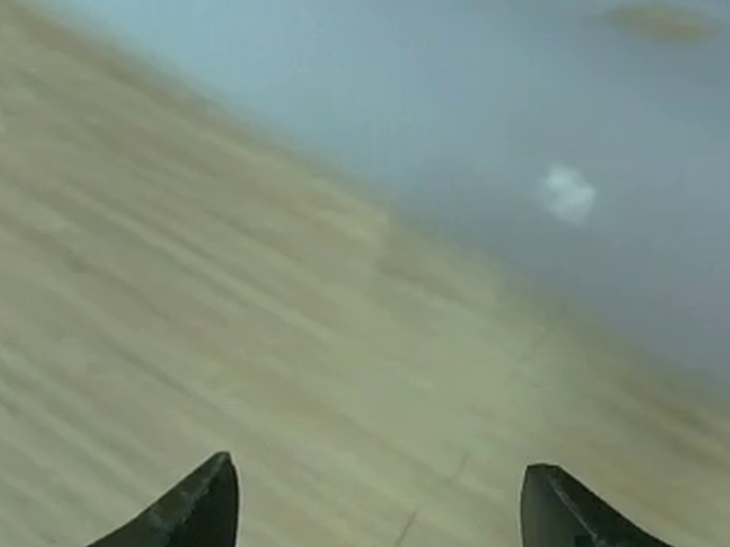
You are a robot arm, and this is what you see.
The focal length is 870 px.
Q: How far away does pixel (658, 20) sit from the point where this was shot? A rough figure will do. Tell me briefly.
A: About 0.15 m from the camera.
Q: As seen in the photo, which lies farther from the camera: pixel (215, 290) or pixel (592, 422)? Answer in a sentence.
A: The more distant is pixel (215, 290).
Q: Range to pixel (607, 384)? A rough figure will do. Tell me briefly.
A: Roughly 0.17 m.
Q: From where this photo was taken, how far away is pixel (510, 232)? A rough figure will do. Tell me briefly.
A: 0.18 m from the camera.
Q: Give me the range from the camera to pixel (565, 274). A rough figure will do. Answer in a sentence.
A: The depth is 0.17 m.
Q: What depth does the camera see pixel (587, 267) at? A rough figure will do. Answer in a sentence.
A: It's roughly 0.17 m from the lens.
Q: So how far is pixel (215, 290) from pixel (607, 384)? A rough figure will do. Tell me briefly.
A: 0.11 m or so.
